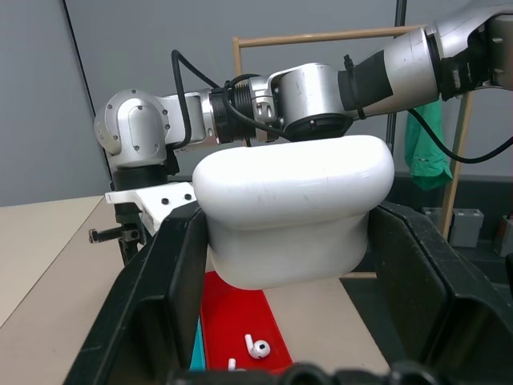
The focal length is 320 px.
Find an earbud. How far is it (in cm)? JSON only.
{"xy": [259, 350], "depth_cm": 27.7}
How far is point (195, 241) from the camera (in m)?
0.086
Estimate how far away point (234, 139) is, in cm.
34.3
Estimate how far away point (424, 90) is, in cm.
27.5
